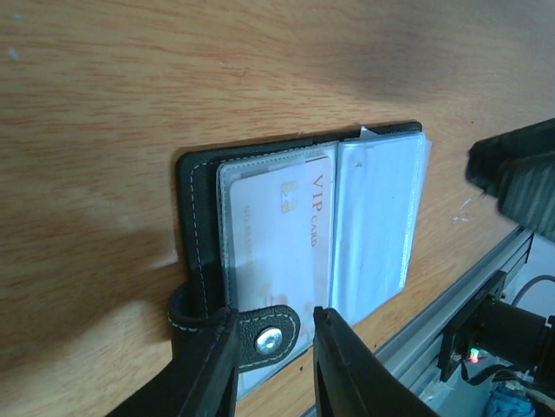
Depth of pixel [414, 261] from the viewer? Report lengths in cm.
Depth: 25 cm.
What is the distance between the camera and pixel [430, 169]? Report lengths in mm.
Around 232 mm.
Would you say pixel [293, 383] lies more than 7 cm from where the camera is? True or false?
True.
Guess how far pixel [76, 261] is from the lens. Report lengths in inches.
I'd estimate 3 in.
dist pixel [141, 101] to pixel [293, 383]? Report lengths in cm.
Close to 15 cm.
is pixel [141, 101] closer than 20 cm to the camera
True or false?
True.
